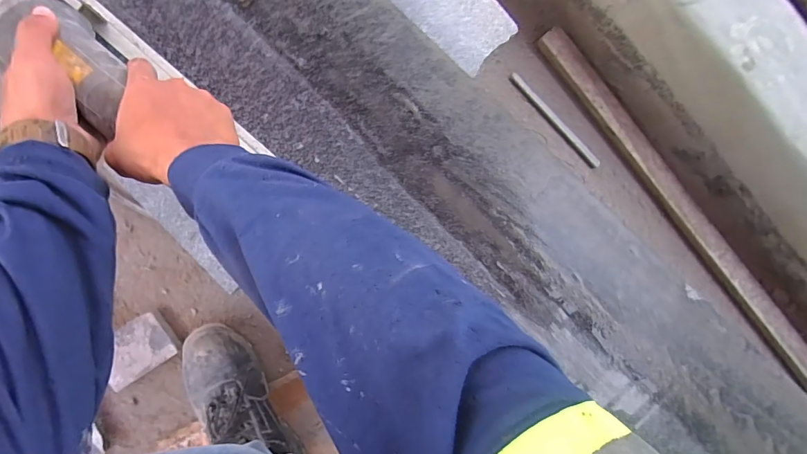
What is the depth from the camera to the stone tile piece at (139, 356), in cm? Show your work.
Opposite edges: (108, 384), (178, 339)
True size parallel to the image plane ≈ 13.2 cm
Apparent size = sqrt((178 - 108)^2 + (384 - 339)^2) = 83 px
Focal length ≈ 390 px
Depth = focal length * true size / apparent size = 390 * 13.2 / 83 = 62.0 cm
